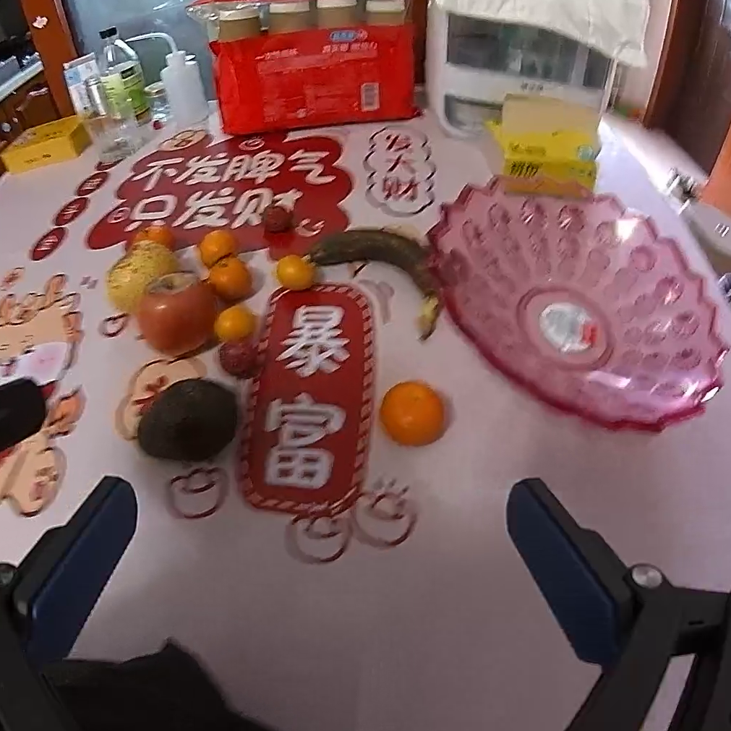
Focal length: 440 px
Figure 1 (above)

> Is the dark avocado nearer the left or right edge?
left
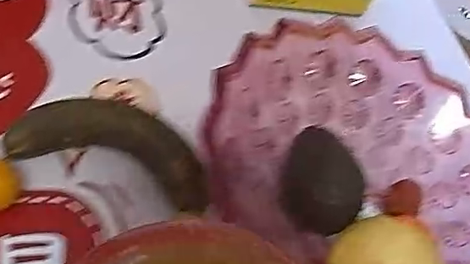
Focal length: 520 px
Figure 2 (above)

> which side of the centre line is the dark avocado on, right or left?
right
